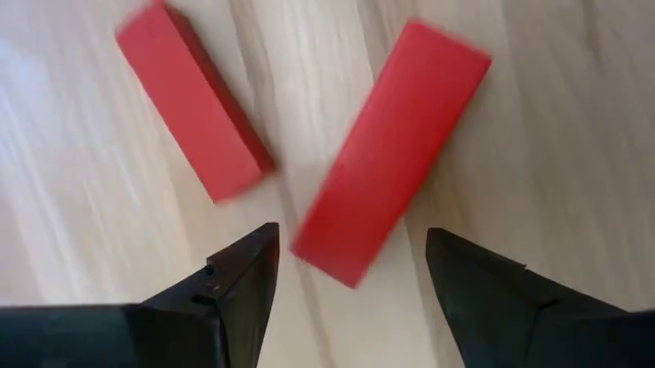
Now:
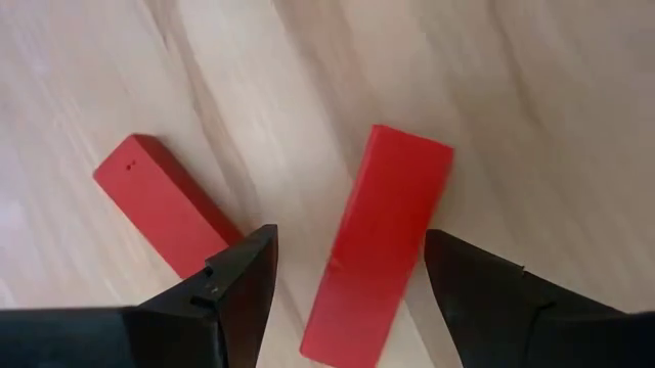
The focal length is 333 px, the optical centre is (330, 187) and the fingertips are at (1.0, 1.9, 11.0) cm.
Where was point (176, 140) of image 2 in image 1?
[202, 18]
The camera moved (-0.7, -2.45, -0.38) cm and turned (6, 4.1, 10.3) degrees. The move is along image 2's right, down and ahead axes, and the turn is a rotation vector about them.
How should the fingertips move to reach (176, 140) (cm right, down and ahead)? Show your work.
In image 1: (202, 18)
Lens distortion: small
Corrected for the turn = (202, 18) rotated by (-6, -4.1, -10.3) degrees = (155, 82)
Parallax in y = 82 - 140 = -58 px
Pixels from centre = 82 - 187 = -105 px
Depth = (focal length * move down - pixels from centre * move ahead) / parallax = (333 * (-2.45) - (-105) * (-0.38)) / (-58) = (-815.85 - 39.9) / (-58) = -855.75 / (-58) = 14.8 cm
Right of the camera = (x - centre x) * depth / focal length = (176 - 330) * 14.8 / 333 = -6.8 cm
Down from the camera = (y - centre y) * depth / focal length = (140 - 187) * 14.8 / 333 = -2.1 cm
Offset = (right, down, depth) - fingertips = (-6.8, -2.1, 14.8) - (1.0, 1.9, 11.0) = (-7.8, -4.0, 3.8) cm
Between the fingers? no
